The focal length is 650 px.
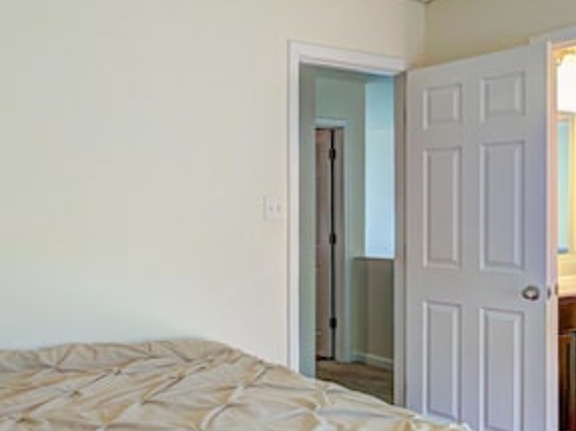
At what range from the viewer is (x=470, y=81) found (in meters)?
3.32

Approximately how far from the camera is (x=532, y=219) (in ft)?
10.1

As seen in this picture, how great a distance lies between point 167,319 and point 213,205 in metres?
0.54

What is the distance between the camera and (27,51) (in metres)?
2.35

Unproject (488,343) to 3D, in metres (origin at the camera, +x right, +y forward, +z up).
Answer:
(0.92, 3.24, -0.61)

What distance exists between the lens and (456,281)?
3376mm

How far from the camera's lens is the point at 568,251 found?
4697mm

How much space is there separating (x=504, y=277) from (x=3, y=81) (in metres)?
2.35

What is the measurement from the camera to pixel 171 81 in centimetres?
274

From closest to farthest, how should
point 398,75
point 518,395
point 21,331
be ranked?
point 21,331, point 518,395, point 398,75

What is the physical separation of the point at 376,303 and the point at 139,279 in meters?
3.60

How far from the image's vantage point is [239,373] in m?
2.15

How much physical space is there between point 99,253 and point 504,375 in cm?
194

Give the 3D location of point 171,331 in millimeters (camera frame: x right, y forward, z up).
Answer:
(-502, 2716, -496)

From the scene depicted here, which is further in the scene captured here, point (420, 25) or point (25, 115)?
point (420, 25)

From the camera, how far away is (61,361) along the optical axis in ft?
7.19

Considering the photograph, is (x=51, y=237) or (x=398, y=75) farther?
(x=398, y=75)

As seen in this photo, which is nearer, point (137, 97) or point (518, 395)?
point (137, 97)

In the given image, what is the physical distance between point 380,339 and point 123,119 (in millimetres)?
3905

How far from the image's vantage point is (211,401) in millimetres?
1811

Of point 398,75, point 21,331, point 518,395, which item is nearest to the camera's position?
point 21,331

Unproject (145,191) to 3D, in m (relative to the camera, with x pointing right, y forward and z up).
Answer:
(-0.60, 2.65, 0.10)

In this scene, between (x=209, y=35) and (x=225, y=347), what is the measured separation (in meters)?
1.36
